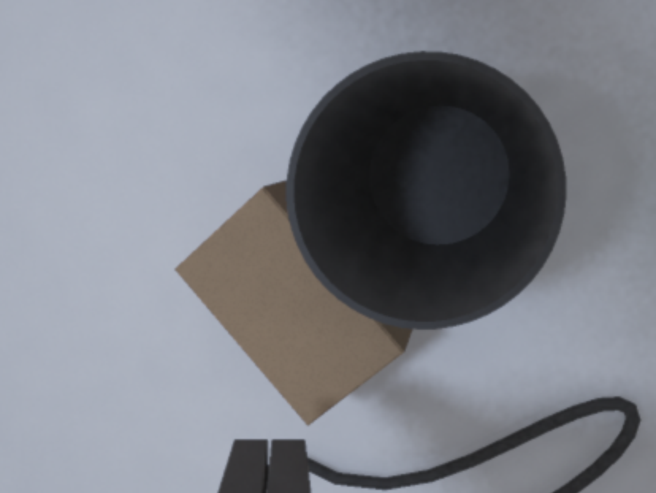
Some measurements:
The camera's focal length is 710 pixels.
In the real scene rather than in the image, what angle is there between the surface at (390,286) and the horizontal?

~85°.

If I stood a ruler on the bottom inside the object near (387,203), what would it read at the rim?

~7 cm.

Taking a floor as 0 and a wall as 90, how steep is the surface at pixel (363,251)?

~82°.

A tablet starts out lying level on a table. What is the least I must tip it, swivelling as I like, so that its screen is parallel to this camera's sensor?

~15°.

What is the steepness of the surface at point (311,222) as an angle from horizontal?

~88°.

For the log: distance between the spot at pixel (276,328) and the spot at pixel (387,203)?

~6 cm.

